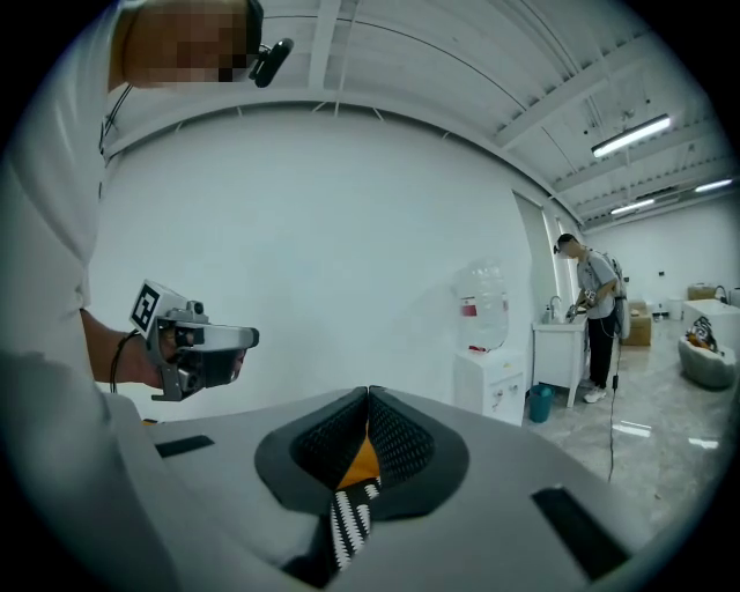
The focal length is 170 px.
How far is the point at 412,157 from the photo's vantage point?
1.171 meters

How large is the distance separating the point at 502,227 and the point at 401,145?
121.6 cm

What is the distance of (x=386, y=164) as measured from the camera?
108.7cm

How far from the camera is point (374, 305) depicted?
94.7cm

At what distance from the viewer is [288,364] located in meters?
0.783

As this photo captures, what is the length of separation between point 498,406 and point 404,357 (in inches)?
23.54

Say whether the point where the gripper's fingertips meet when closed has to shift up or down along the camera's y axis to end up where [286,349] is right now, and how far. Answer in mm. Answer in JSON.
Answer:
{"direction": "down", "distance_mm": 224}

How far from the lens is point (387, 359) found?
939 millimetres

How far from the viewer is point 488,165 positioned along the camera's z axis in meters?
1.538

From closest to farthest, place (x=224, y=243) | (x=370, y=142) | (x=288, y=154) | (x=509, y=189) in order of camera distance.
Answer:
(x=224, y=243) → (x=288, y=154) → (x=370, y=142) → (x=509, y=189)

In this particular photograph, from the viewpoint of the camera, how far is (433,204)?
1.163 meters

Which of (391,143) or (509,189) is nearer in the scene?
(391,143)

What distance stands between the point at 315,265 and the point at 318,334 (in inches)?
14.11

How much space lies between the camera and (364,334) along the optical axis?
0.916 metres

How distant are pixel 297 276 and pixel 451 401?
1.267 metres

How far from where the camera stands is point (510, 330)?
131.1 centimetres

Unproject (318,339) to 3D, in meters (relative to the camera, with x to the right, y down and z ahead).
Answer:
(-0.269, 0.230, 0.842)

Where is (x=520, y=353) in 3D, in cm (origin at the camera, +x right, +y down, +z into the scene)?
(79.7, 31.8, 73.5)

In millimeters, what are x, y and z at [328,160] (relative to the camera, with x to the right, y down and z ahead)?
(-282, -880, 960)

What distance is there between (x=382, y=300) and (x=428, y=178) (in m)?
1.042

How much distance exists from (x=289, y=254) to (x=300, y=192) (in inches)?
15.44

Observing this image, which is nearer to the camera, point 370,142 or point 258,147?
point 258,147

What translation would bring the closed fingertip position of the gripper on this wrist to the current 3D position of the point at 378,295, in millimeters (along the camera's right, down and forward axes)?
(45, -44, 856)

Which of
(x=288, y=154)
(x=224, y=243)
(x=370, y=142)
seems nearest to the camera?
(x=224, y=243)

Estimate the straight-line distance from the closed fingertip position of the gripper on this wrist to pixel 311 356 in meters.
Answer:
0.819

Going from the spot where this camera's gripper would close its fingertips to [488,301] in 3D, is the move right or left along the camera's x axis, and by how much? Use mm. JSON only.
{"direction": "right", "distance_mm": 612}

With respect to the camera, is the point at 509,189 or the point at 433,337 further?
the point at 509,189
